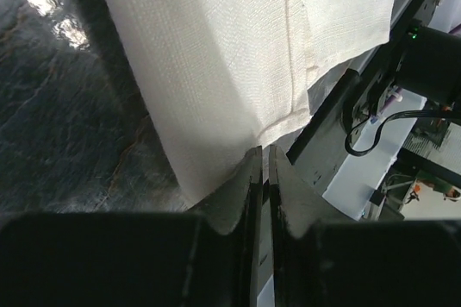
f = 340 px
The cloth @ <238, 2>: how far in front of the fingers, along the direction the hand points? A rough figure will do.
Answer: about 15 mm
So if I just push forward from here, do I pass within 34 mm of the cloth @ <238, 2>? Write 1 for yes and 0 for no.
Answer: 0
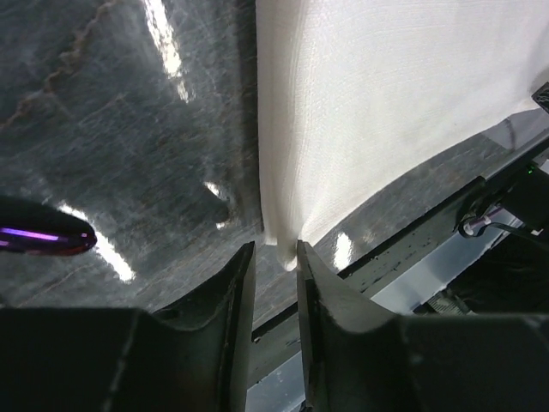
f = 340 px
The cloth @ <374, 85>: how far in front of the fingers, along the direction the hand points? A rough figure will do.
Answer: about 46 mm
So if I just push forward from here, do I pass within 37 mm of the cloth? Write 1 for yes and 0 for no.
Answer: 0
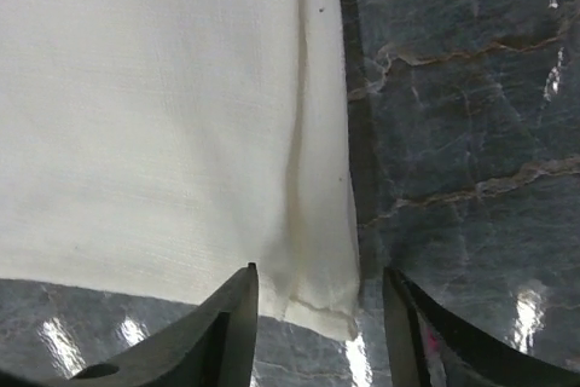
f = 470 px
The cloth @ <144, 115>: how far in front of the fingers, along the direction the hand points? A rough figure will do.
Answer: about 40 mm
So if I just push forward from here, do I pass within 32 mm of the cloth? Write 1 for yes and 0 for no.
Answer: 0
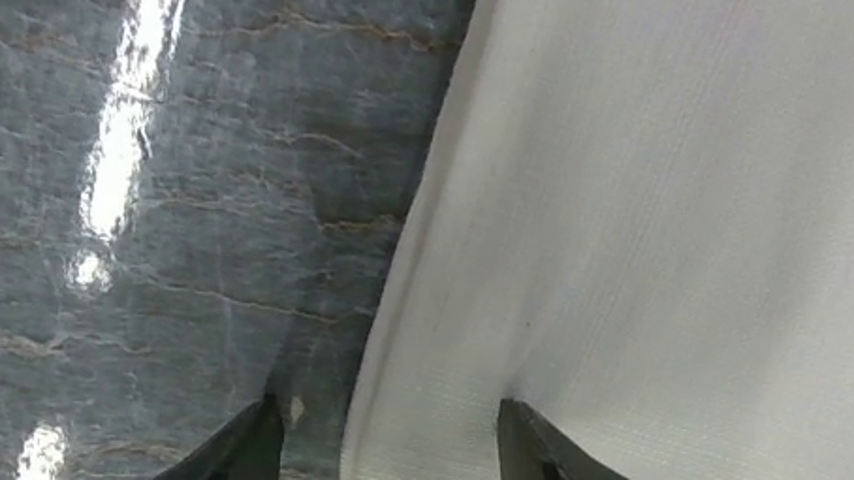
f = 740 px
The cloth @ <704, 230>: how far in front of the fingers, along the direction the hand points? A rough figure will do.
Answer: about 21 mm
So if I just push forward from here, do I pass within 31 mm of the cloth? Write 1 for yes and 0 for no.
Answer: 0
